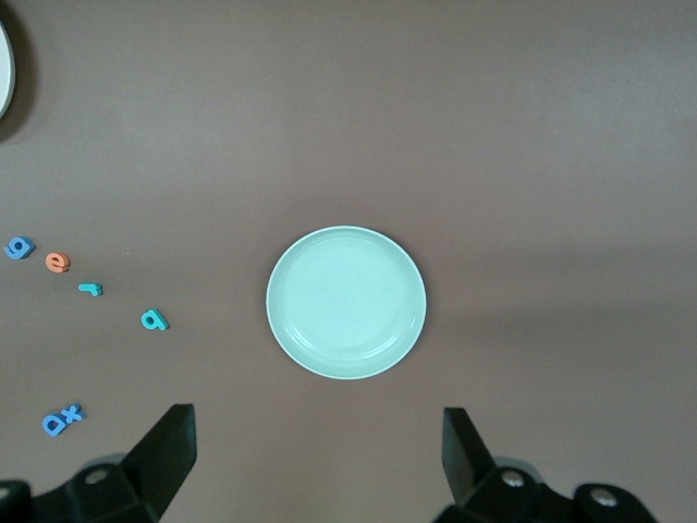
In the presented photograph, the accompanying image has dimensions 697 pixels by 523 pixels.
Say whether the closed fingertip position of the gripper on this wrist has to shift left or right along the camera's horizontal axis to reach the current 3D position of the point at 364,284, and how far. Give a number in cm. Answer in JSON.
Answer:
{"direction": "right", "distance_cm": 2.7}

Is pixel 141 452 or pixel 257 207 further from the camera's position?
pixel 257 207

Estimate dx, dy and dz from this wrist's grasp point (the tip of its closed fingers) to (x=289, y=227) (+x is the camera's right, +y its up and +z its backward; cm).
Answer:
(-6.7, 10.5, -36.7)

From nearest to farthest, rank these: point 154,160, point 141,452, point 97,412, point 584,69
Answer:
point 141,452, point 584,69, point 154,160, point 97,412

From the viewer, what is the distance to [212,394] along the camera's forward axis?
58.6cm

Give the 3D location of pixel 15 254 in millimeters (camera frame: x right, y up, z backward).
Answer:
(-443, 12, -552)

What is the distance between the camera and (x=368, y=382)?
22.35 inches

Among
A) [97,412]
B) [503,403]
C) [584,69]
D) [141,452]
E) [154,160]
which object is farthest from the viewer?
[97,412]

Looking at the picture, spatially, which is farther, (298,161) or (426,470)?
(426,470)

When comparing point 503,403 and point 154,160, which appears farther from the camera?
point 503,403

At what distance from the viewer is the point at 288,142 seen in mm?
509

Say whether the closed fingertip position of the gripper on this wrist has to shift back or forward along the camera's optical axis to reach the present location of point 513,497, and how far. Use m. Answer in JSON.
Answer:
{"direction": "back", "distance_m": 0.066}

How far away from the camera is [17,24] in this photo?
1.634 feet

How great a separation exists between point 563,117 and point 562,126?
0.036ft

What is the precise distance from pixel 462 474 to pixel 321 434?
50.3 centimetres

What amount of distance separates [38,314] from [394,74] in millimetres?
570

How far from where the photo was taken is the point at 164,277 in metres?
0.56

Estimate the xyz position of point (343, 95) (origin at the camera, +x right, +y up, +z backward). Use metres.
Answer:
(-0.009, 0.197, -0.494)

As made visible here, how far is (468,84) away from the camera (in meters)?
0.48

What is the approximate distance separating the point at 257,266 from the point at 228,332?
0.10 meters

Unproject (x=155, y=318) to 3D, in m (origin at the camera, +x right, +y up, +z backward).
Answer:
(-0.262, -0.074, -0.561)

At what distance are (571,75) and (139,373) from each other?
668 millimetres

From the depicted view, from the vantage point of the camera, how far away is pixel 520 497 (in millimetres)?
97

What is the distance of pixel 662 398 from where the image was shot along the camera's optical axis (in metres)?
0.55

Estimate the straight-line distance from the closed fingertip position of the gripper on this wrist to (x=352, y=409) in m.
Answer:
0.44

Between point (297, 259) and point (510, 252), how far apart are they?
26.3 cm

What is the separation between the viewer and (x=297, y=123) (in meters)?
0.50
